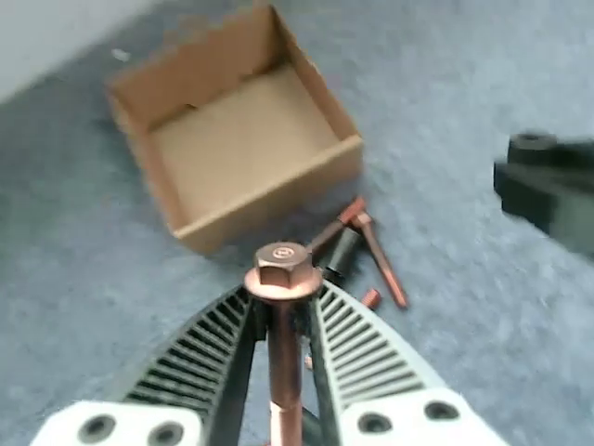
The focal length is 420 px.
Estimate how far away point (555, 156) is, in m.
0.179
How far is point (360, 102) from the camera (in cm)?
36.5
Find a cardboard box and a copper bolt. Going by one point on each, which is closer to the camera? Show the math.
Cardboard box: pixel (236, 127), depth ≈ 37.3 cm
Copper bolt: pixel (362, 222), depth ≈ 31.9 cm
Depths: 31.9 < 37.3
Closer to the camera: copper bolt
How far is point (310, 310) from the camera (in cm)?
11.3
